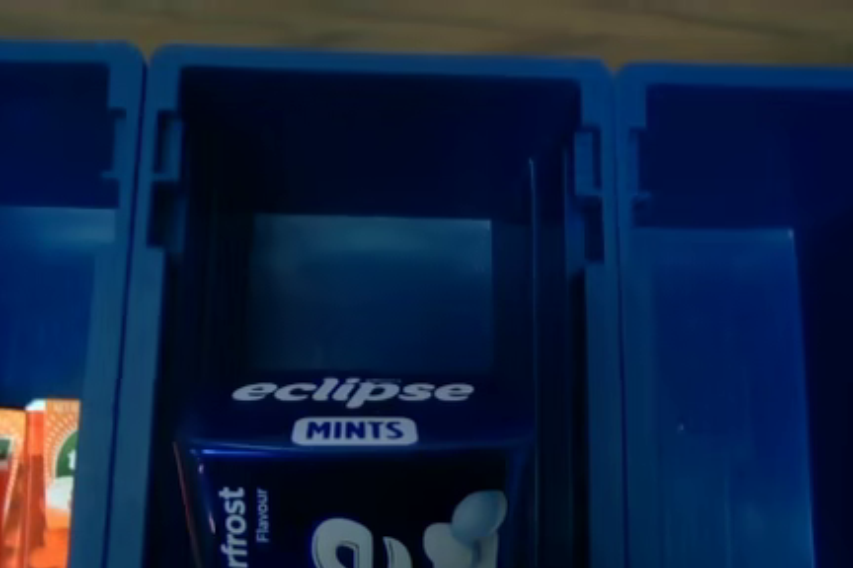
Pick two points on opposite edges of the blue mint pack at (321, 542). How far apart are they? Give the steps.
Physical span ≈ 3.3 cm
Edge pixels: (196, 542), (512, 542)
Span in the image = 512 - 196 = 316 px
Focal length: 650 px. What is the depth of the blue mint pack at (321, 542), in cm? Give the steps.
Depth = focal length * physical span / span in the image = 650 * 3.3 / 316 = 6.8 cm
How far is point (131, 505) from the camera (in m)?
0.120
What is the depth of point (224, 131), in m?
0.157
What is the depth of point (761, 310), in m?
0.210
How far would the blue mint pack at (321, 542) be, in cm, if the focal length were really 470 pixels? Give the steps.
Depth = focal length * physical span / span in the image = 470 * 3.3 / 316 = 4.9 cm
